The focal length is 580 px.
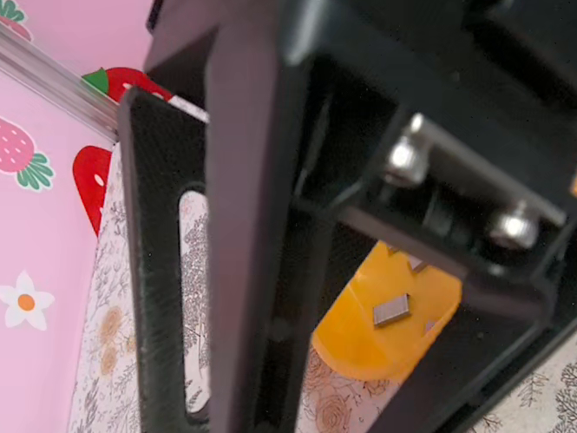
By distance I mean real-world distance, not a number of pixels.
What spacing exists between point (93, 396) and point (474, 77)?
60.0cm

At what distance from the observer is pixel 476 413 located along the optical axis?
86 mm

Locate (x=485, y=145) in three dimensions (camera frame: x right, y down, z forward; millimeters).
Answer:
(23, -7, 69)

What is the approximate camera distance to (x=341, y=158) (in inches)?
2.64

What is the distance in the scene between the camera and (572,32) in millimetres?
68

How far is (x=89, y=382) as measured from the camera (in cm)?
60.8

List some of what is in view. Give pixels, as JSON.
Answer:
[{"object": "orange plastic dish", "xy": [350, 352]}, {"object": "small grey metal staples", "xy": [391, 311]}]

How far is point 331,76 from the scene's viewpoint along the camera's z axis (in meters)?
0.063

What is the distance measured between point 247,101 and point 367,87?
0.043 ft

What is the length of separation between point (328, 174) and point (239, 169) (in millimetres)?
10

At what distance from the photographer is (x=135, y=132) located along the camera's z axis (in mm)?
131

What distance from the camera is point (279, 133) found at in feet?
0.204

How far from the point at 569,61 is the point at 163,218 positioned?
0.089 m

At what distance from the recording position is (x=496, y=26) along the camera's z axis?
2.58 inches

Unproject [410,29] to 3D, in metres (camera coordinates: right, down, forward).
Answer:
(0.013, -0.017, 0.063)
